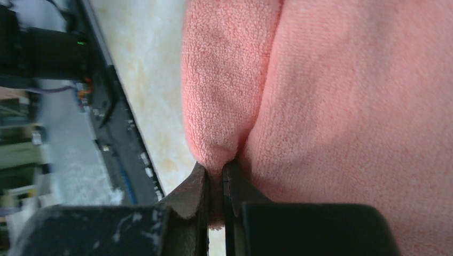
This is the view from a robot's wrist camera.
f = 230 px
sideways alignment to the towel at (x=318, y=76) (cm; use signs: + is right) = 5.1
the towel offset from the fingertips along pointing direction (cm) = 1.6
